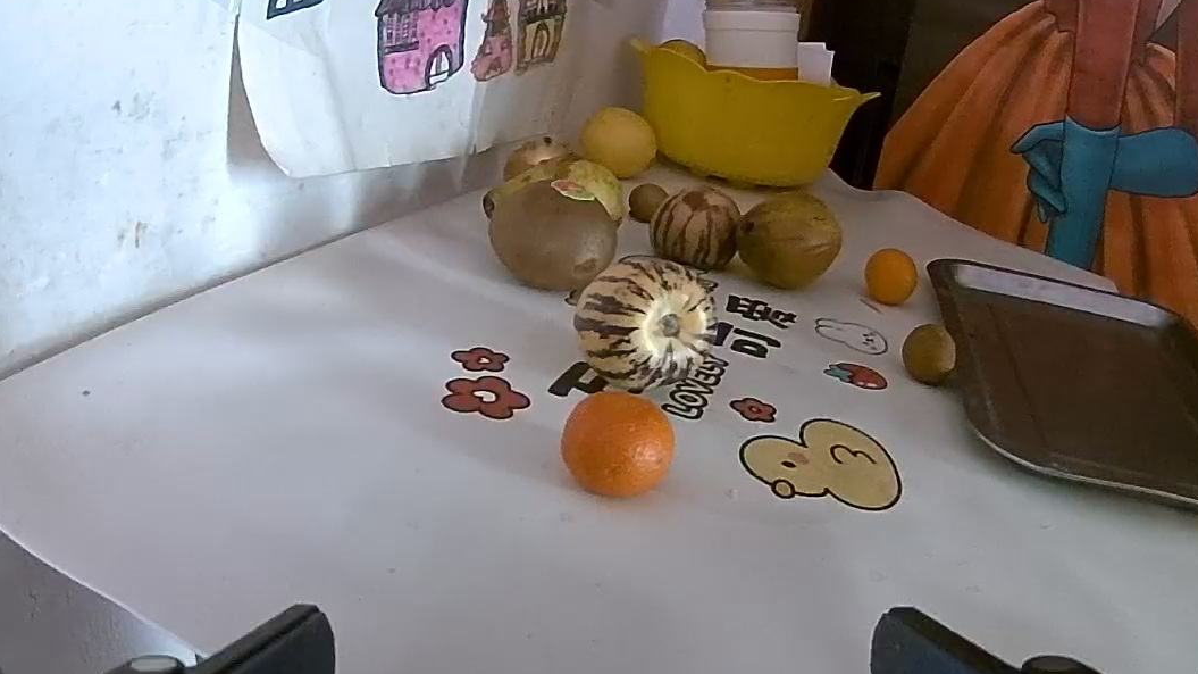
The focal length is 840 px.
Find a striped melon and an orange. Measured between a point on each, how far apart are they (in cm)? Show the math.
Striped melon: at (642, 311), depth ≈ 30.0 cm
Orange: at (617, 439), depth ≈ 24.8 cm
Gap across the image ≈ 4.5 cm
Depth gap = 30.0 - 24.8 = 5.2 cm
Distance = √(gap across the image² + depth gap²) = √(4.5² + 5.2²) = 6.9 cm
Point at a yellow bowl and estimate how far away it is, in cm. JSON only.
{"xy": [718, 122], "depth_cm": 64.3}
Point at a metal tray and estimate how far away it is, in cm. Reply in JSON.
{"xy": [1103, 388], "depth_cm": 42.2}
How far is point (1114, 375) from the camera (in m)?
0.441
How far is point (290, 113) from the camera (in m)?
0.332
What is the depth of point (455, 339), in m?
0.340
